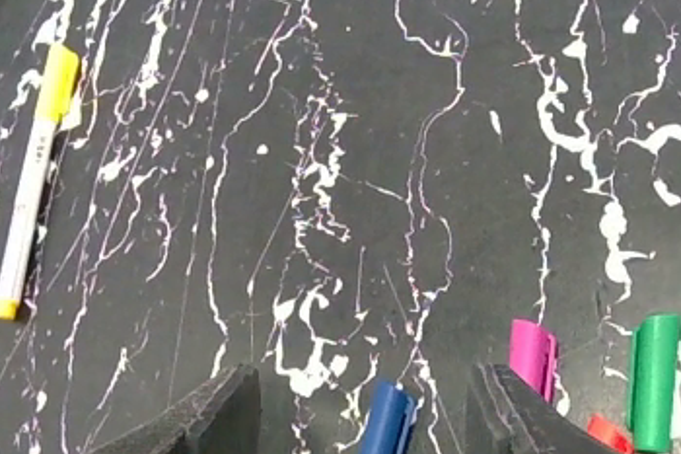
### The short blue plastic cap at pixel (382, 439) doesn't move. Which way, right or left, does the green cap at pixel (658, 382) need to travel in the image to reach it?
left

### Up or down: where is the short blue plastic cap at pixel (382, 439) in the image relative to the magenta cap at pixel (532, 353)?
down

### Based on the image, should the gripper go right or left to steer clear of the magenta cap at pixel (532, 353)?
left

